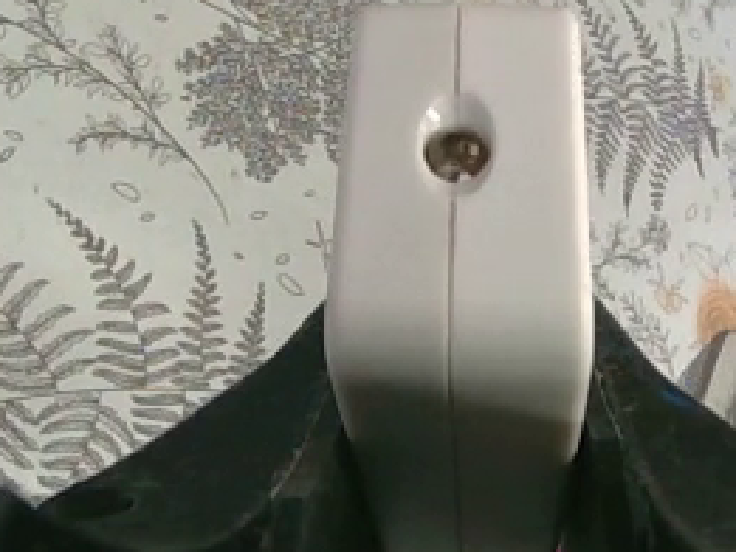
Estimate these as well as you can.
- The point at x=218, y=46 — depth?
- 33.5 centimetres
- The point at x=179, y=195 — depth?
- 32.1 centimetres
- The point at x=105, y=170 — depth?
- 30.6 centimetres
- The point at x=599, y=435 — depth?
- 9.3 centimetres
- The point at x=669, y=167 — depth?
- 48.6 centimetres
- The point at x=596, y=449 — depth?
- 9.0 centimetres
